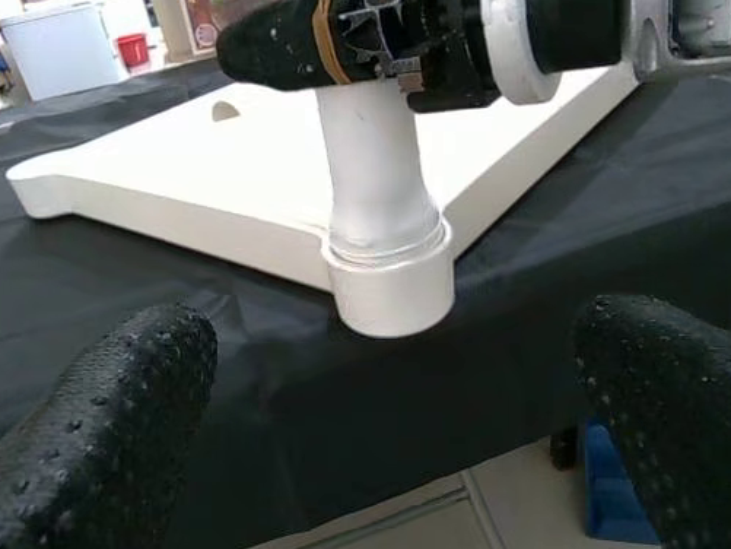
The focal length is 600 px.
> How far off is the spot at (361, 194) from whoever took this picture? (in cm) No need to be exact.
20 centimetres
> Using depth, how far is the spot at (664, 222) from the spot at (666, 424)? (in cm) No need to be exact.
21 centimetres
> Estimate depth: the spot at (82, 269). (in cm) No need to be exact.
33 centimetres
> Please report the distance between the lens and the spot at (336, 256). (in cm) No need to be exact.
22 centimetres
> Measure the straight-line distance from the spot at (59, 317) to the spot at (336, 256). (in cm) No need to be exact.
16 centimetres
> What depth would a depth sensor at the camera report for the spot at (666, 424)? (in cm) No need to be exact.
8 centimetres
